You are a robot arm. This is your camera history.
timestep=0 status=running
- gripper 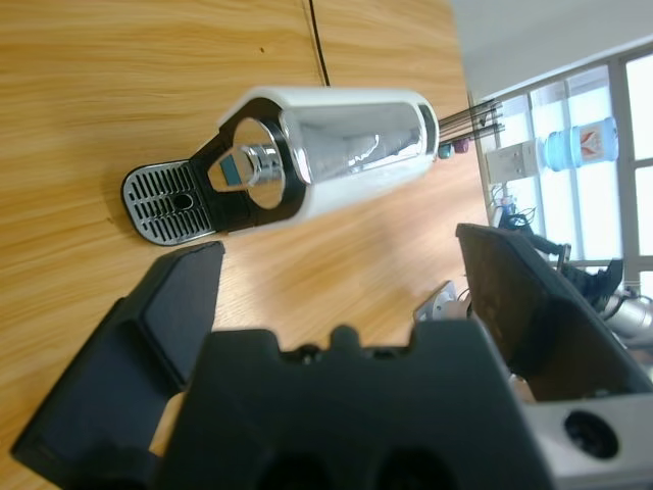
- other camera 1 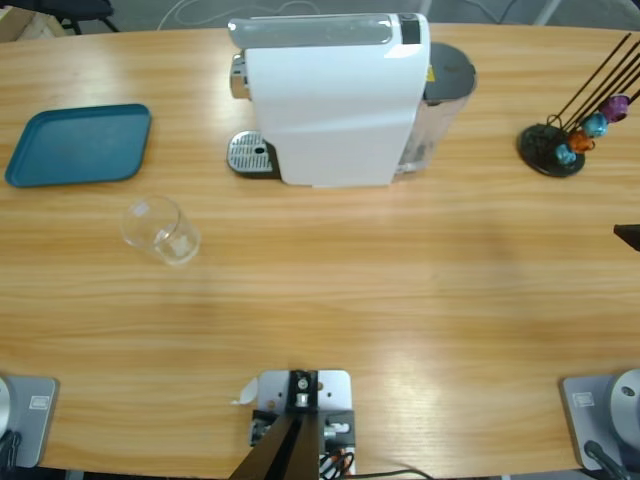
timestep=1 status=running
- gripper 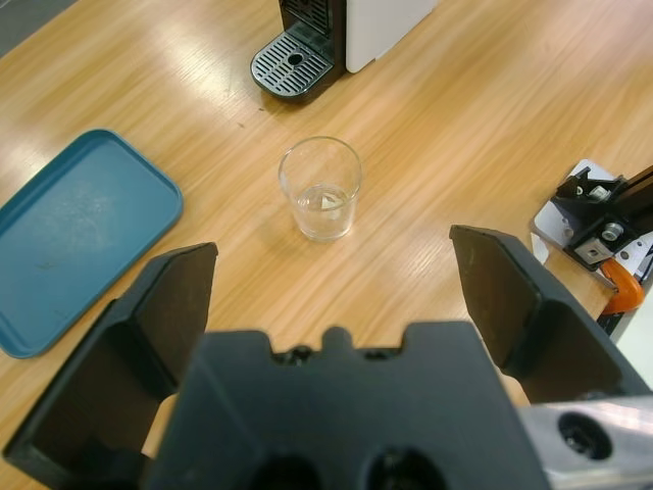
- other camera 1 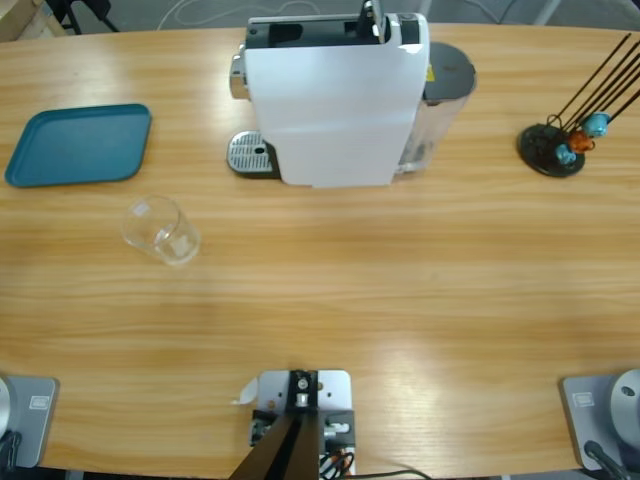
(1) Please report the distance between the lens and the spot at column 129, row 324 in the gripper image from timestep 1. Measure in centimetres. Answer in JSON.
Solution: {"estimate_cm": 7.1}
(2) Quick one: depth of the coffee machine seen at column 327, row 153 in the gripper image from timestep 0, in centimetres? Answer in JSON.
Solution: {"estimate_cm": 22.0}
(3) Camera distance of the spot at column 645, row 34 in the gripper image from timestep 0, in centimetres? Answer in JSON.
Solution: {"estimate_cm": 137.7}
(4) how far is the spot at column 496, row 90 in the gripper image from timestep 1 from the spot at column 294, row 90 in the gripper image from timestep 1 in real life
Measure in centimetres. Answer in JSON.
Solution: {"estimate_cm": 25.0}
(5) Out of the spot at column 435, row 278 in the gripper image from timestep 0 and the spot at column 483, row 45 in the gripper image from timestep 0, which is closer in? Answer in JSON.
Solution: {"estimate": "spot at column 435, row 278 in the gripper image from timestep 0"}
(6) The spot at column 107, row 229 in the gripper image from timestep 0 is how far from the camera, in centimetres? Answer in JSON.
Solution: {"estimate_cm": 30.5}
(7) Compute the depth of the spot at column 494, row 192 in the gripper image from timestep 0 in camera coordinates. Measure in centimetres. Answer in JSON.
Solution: {"estimate_cm": 208.8}
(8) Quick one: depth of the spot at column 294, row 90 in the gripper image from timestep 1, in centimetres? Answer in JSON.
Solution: {"estimate_cm": 35.0}
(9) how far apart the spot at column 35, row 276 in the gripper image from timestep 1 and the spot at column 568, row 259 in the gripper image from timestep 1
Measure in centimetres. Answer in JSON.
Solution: {"estimate_cm": 57.1}
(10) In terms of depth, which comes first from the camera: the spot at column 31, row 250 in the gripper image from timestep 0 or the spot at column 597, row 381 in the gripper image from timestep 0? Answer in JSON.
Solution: {"estimate": "spot at column 597, row 381 in the gripper image from timestep 0"}
